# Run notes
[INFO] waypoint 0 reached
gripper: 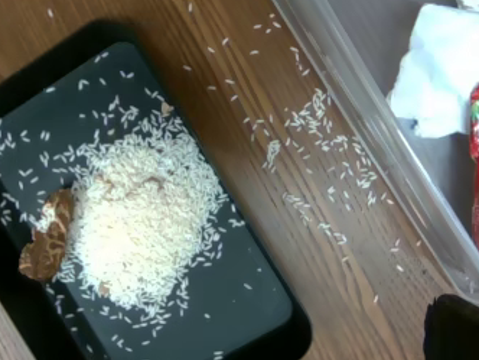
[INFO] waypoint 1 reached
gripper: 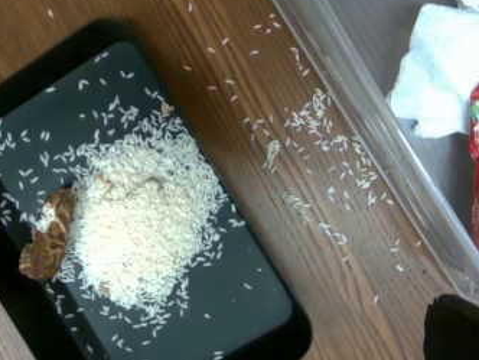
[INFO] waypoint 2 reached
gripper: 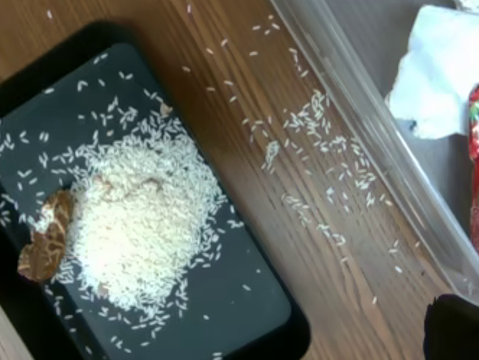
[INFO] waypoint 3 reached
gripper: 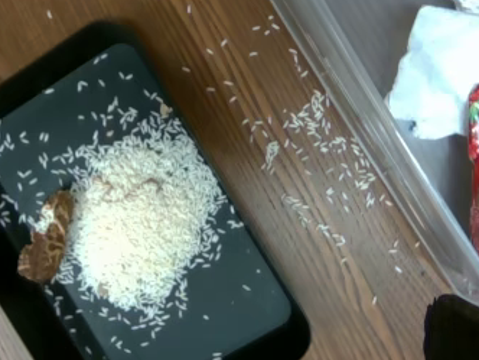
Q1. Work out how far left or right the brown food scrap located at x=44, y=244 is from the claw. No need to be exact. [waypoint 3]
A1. left 12 centimetres

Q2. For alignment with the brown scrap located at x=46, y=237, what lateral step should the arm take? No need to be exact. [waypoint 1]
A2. left 12 centimetres

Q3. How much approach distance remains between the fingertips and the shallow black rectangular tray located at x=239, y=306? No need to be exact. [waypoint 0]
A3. 20 centimetres

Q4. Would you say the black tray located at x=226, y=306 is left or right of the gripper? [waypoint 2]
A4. right

